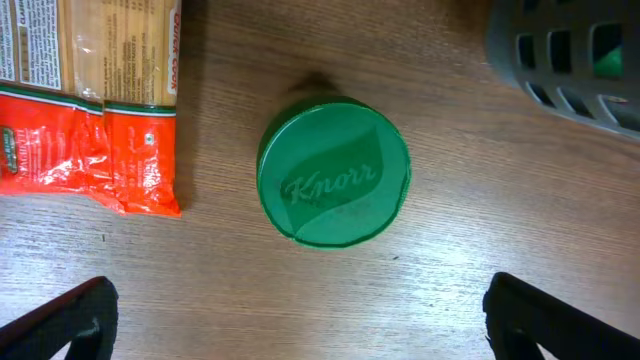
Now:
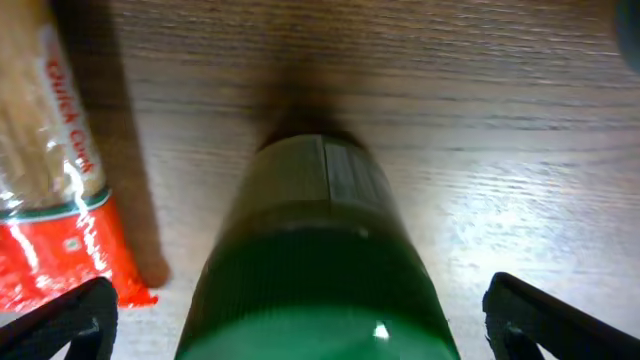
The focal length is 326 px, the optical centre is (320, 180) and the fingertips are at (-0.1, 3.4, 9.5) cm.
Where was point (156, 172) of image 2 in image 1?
[207, 105]
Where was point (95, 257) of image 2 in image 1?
[158, 155]
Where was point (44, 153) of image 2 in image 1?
[156, 67]
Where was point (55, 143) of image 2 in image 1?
[165, 62]
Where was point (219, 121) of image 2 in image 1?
[259, 74]
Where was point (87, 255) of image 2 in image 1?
[154, 152]
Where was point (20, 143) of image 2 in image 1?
[146, 57]
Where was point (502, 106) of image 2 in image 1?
[431, 87]
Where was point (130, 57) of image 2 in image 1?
[212, 25]
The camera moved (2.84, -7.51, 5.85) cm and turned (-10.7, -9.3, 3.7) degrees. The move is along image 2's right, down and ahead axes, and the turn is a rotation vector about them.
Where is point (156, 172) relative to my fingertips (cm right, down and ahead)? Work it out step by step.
In image 1: (207, 105)
Lens distortion: small
Without the rotation = (207, 105) rotated by (10.7, 9.3, -3.7) degrees = (252, 48)
Parallax in y = 48 - 172 = -124 px
Pixels from centre = 48 - 180 = -132 px
Depth = (focal length · move down - pixels from centre · move ahead) / parallax = (326 · (-7.51) - (-132) · 5.85) / (-124) = (-2448.26 - (-772.2)) / (-124) = -1676.06 / (-124) = 13.5 cm
Right of the camera = (x - centre x) · depth / focal length = (156 - 320) · 13.5 / 326 = -6.8 cm
Down from the camera = (y - centre y) · depth / focal length = (172 - 180) · 13.5 / 326 = -0.3 cm
From the fingertips = (right, down, depth) - fingertips = (-6.8, -0.3, 13.5) - (-0.1, 3.4, 9.5) = (-6.7, -3.7, 4.0) cm
Between the fingers? no
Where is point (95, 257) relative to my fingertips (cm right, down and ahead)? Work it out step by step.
In image 1: (158, 155)
Lens distortion: small
Without the rotation = (158, 155) rotated by (10.7, 9.3, -3.7) degrees = (213, 104)
Parallax in y = 104 - 257 = -153 px
Pixels from centre = 104 - 180 = -76 px
Depth = (focal length · move down - pixels from centre · move ahead) / parallax = (326 · (-7.51) - (-76) · 5.85) / (-153) = (-2448.26 - (-444.6)) / (-153) = -2003.66 / (-153) = 13.1 cm
Right of the camera ≈ -9.2 cm
Down from the camera ≈ 3.1 cm
From the fingertips = (right, down, depth) - fingertips = (-9.2, 3.1, 13.1) - (-0.1, 3.4, 9.5) = (-9.1, -0.3, 3.6) cm
Between the fingers? no
